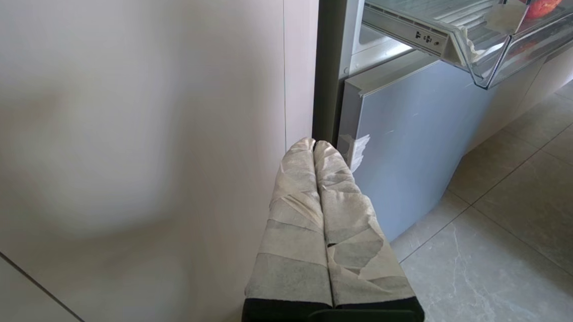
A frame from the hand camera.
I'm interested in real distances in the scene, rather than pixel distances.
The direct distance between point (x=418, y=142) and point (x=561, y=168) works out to 111 centimeters.
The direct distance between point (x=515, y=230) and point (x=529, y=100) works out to 70 centimeters.
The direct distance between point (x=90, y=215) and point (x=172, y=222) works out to 13 centimeters.
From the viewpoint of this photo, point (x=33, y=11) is 29 centimeters away.
